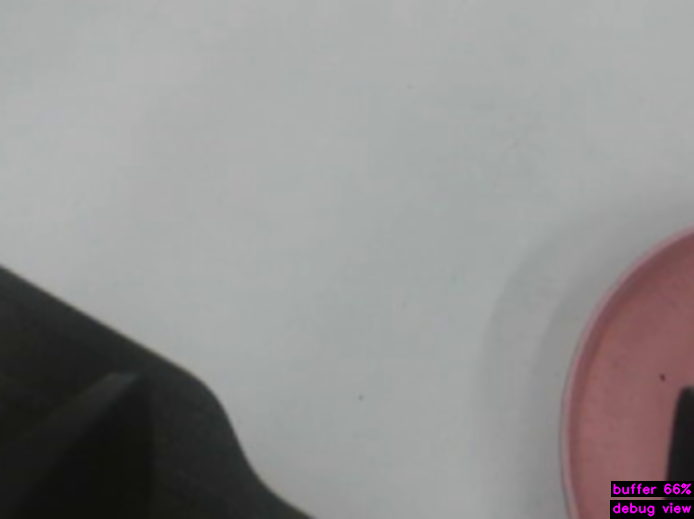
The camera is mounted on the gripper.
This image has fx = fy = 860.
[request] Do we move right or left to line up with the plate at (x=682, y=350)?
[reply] right
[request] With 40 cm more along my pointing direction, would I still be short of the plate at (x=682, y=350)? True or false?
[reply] false
